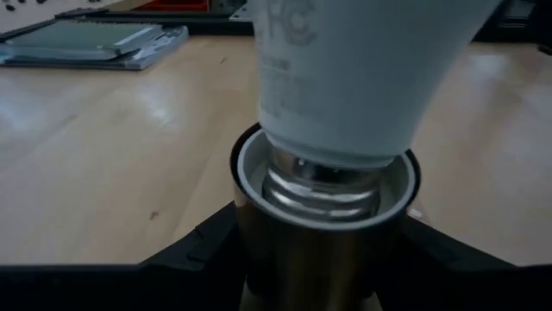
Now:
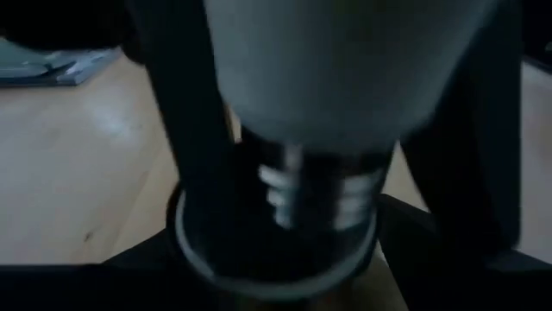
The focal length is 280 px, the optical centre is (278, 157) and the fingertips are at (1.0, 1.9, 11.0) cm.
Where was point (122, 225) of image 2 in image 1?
[184, 206]
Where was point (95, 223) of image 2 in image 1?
[159, 203]
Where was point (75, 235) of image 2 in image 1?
[141, 214]
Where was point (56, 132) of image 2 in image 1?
[121, 114]
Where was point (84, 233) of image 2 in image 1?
[149, 212]
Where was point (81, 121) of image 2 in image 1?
[143, 105]
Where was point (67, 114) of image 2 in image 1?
[131, 98]
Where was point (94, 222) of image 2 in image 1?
[158, 202]
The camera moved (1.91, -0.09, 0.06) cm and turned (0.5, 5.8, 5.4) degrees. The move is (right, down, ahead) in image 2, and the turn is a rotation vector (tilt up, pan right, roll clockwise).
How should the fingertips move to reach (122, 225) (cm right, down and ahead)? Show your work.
In image 1: (184, 206)
Lens distortion: small
Corrected for the turn = (184, 206) rotated by (-0.5, -5.8, -5.4) degrees = (157, 221)
Disparity in x = 157 − 122 = 35 px
Pixels from centre = 157 − 278 = -121 px
Depth = (focal length × move right − pixels from centre × move ahead) ÷ disparity = (280 × 1.91 − (-121) × 0.06) ÷ 35 = (534.8 − (-7.26)) ÷ 35 = 542.06 ÷ 35 = 15.5 cm
Right of the camera = (x − centre x) × depth ÷ focal length = (122 − 278) × 15.5 ÷ 280 = -8.6 cm
Down from the camera = (y − centre y) × depth ÷ focal length = (225 − 157) × 15.5 ÷ 280 = 3.8 cm
From the fingertips = (right, down, depth) − fingertips = (-8.6, 3.8, 15.5) − (1.0, 1.9, 11.0) = (-9.6, 1.9, 4.5) cm
Is that point where the fingertips would close? no
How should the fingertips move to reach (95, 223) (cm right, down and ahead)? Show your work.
In image 1: (159, 203)
Lens distortion: small
Corrected for the turn = (159, 203) rotated by (-0.5, -5.8, -5.4) degrees = (129, 221)
Disparity in x = 129 − 95 = 34 px
Pixels from centre = 129 − 278 = -149 px
Depth = (focal length × move right − pixels from centre × move ahead) ÷ disparity = (280 × 1.91 − (-149) × 0.06) ÷ 34 = (534.8 − (-8.94)) ÷ 34 = 543.74 ÷ 34 = 16.0 cm
Right of the camera = (x − centre x) × depth ÷ focal length = (95 − 278) × 16.0 ÷ 280 = -10.5 cm
Down from the camera = (y − centre y) × depth ÷ focal length = (223 − 157) × 16.0 ÷ 280 = 3.8 cm
From the fingertips = (right, down, depth) − fingertips = (-10.5, 3.8, 16.0) − (1.0, 1.9, 11.0) = (-11.5, 1.9, 5.0) cm
Is that point where the fingertips would close? no
